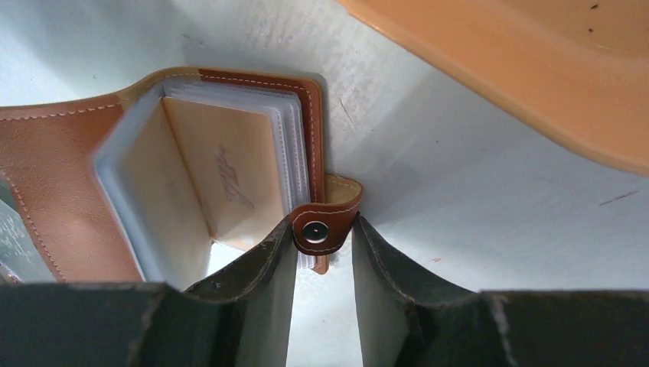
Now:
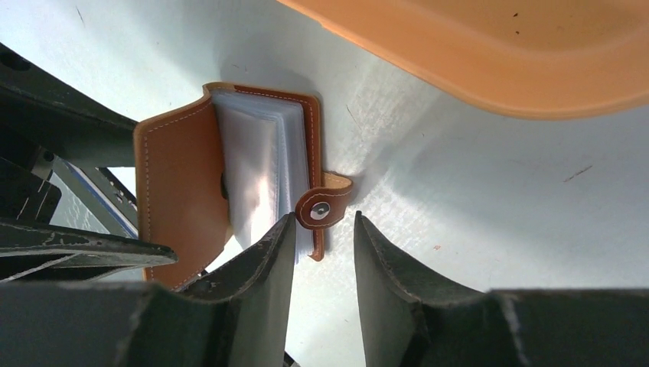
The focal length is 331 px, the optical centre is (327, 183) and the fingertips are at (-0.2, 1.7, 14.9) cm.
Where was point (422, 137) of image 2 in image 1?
[436, 144]
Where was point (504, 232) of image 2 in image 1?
[517, 250]
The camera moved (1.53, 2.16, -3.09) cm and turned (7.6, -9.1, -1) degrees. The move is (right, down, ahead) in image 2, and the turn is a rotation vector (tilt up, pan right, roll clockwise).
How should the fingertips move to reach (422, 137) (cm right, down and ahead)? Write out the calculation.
Match in image 1: (436, 144)
Lens distortion: small
With the camera's turn undone = (436, 144) rotated by (-7.6, 9.1, 1) degrees = (497, 190)
Shift in x = 497 - 422 = 75 px
Pixels from centre = 497 - 327 = 170 px
Depth = (focal length * move right - pixels from centre * move ahead) / shift = (331 * 1.53 - 170 * (-3.09)) / 75 = (506.43 - (-525.3)) / 75 = 1031.73 / 75 = 13.8 cm
Right of the camera = (x - centre x) * depth / focal length = (422 - 327) * 13.8 / 331 = 4.0 cm
Down from the camera = (y - centre y) * depth / focal length = (137 - 183) * 13.8 / 331 = -1.9 cm
Offset = (right, down, depth) - fingertips = (4.0, -1.9, 13.8) - (-0.2, 1.7, 14.9) = (4.2, -3.6, -1.1) cm
If I closed now, would that point be between the fingertips? no
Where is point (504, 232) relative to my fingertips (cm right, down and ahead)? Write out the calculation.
Match in image 1: (517, 250)
Lens distortion: small
With the camera's turn undone = (517, 250) rotated by (-7.6, 9.1, 1) degrees = (603, 313)
Shift in x = 603 - 504 = 99 px
Pixels from centre = 603 - 327 = 276 px
Depth = (focal length * move right - pixels from centre * move ahead) / shift = (331 * 1.53 - 276 * (-3.09)) / 99 = (506.43 - (-852.84)) / 99 = 1359.27 / 99 = 13.7 cm
Right of the camera = (x - centre x) * depth / focal length = (504 - 327) * 13.7 / 331 = 7.3 cm
Down from the camera = (y - centre y) * depth / focal length = (232 - 183) * 13.7 / 331 = 2.0 cm
Offset = (right, down, depth) - fingertips = (7.3, 2.0, 13.7) - (-0.2, 1.7, 14.9) = (7.5, 0.3, -1.2) cm
If I closed now, would that point be between the fingertips? no
